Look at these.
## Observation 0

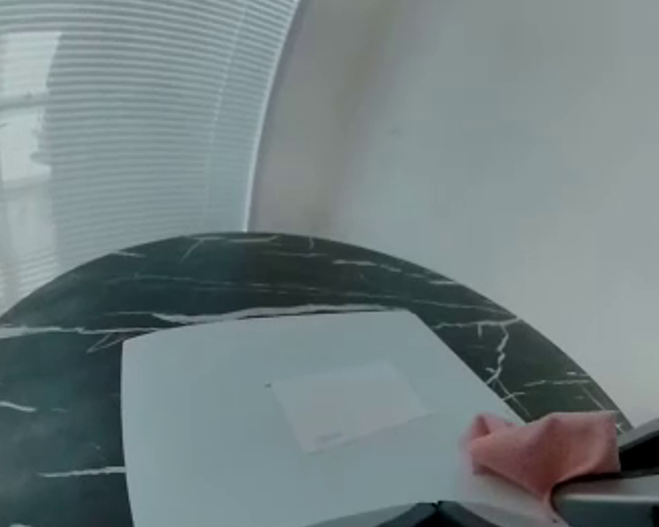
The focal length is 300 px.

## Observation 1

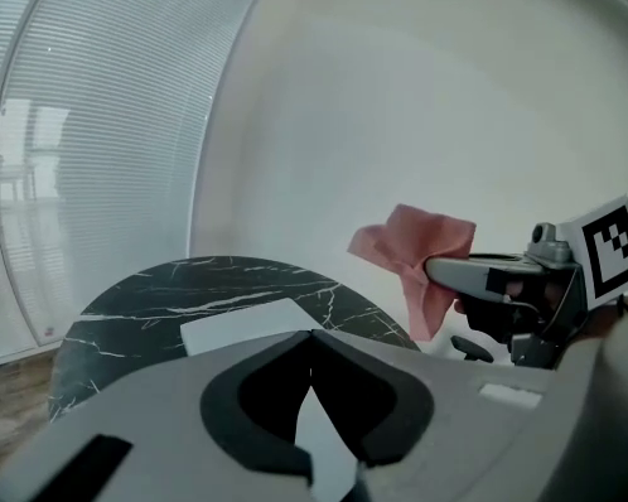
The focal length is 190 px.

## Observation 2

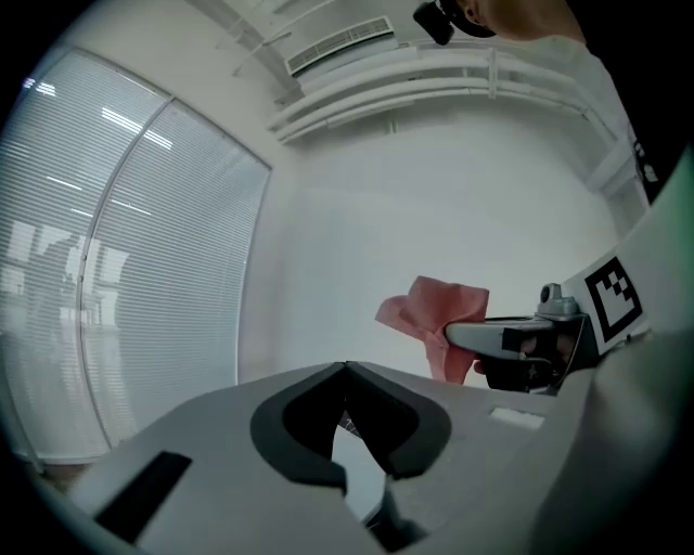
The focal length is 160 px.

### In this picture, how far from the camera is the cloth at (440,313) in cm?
16.2

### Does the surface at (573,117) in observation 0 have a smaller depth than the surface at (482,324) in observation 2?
No.

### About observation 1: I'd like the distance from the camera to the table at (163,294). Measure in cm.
39.0

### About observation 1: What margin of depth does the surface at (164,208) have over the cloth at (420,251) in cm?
74.1

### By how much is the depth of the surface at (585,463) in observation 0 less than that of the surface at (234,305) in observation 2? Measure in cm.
102.8

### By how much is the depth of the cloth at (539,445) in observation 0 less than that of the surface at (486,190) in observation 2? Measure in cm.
68.9

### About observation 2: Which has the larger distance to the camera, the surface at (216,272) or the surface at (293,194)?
surface at (293,194)

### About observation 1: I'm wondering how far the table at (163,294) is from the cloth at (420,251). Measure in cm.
52.9

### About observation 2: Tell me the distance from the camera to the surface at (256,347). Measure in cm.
122.9

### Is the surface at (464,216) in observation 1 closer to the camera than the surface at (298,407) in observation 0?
No.

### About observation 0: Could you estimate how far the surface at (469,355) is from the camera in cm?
34.1

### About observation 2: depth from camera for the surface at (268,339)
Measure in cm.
132.5

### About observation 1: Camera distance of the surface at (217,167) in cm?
107.0

